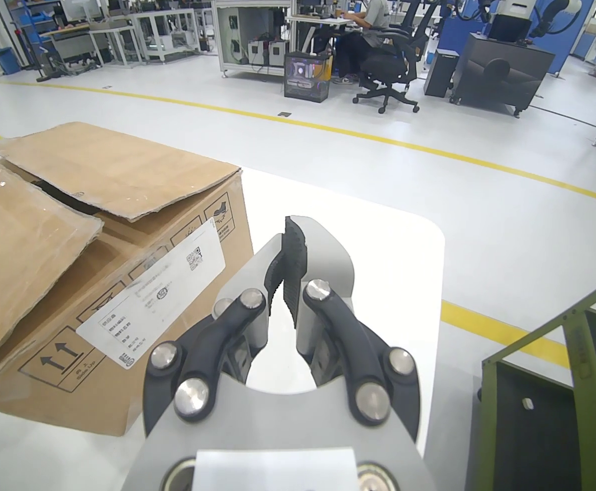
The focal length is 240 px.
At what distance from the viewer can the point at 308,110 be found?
7.758 ft

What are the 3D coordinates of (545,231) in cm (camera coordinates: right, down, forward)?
(140.6, -7.4, 131.0)

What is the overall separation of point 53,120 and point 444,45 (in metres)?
4.657

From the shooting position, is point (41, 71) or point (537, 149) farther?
point (41, 71)

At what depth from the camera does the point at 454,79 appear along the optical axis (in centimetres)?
251.3

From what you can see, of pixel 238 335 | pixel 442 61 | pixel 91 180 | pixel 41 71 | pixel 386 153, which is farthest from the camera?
pixel 41 71

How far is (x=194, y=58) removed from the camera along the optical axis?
396.9 centimetres

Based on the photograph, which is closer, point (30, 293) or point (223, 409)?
point (223, 409)

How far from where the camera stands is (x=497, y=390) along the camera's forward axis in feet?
2.196

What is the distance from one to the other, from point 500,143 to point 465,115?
609 mm

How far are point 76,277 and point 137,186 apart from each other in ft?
0.264

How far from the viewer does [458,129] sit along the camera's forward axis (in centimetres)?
213.5

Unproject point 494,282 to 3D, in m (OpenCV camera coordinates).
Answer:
(0.894, 0.170, 1.085)

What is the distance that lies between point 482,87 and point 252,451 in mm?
3356

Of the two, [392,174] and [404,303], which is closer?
[404,303]

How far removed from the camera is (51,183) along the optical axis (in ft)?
0.605

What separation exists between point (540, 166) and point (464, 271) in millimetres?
1487

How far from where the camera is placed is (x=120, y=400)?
0.608 feet

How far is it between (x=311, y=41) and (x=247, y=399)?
323.1cm

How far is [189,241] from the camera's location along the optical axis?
185 millimetres

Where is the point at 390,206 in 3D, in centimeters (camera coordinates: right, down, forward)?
(53.5, -22.3, 140.8)

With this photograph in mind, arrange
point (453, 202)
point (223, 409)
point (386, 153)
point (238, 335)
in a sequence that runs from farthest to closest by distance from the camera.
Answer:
point (386, 153), point (453, 202), point (238, 335), point (223, 409)

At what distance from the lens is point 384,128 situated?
209.5 cm
